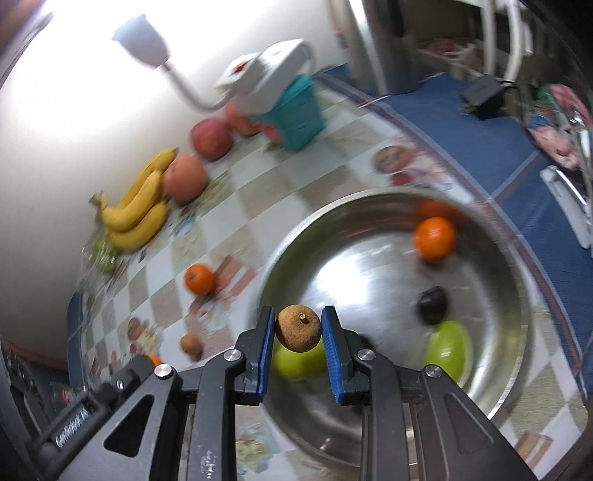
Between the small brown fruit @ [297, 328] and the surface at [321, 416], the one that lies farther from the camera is the surface at [321, 416].
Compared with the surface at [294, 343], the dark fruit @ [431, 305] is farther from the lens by 3.1 cm.
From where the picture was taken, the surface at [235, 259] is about 24.9 cm away.
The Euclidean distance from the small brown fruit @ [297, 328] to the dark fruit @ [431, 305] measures 10.3 cm.
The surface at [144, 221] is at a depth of 31.7 cm.
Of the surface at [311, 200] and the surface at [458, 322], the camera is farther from the surface at [311, 200].
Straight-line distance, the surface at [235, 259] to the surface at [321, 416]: 18.4 cm.
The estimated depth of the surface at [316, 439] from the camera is 13.2 cm.
